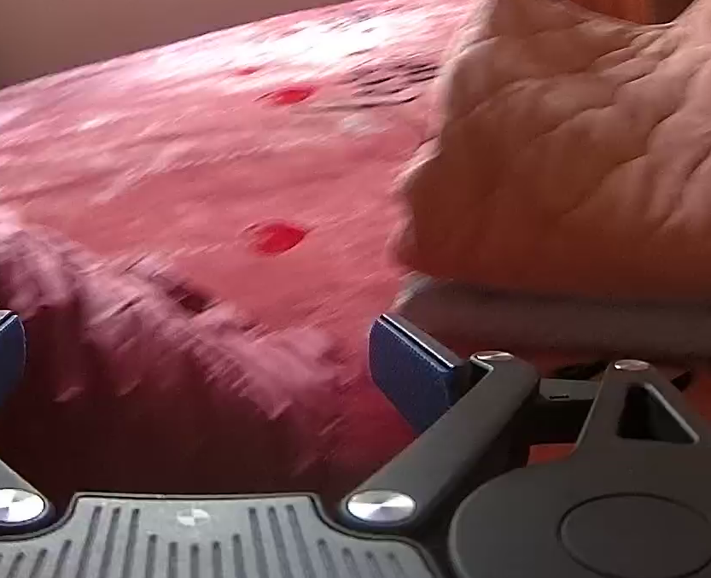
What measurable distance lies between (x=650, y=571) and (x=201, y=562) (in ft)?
0.145

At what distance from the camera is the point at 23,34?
2.134 m

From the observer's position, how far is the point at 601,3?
1.792 meters

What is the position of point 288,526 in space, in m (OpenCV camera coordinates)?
(-0.006, 0.025, 0.062)

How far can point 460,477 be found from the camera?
0.072 metres

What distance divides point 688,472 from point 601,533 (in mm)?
18

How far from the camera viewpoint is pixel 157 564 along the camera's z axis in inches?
2.13

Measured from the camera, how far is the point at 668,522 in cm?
6.0

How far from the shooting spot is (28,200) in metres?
0.540

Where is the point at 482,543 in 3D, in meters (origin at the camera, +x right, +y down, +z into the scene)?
(0.014, 0.026, 0.059)

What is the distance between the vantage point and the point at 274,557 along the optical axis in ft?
0.189

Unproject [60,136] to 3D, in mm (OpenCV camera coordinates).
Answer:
(-374, -190, 718)

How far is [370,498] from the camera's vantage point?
0.067 m

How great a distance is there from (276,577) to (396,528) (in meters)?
0.014

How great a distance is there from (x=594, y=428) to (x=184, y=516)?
0.053m

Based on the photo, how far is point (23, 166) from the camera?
0.638m
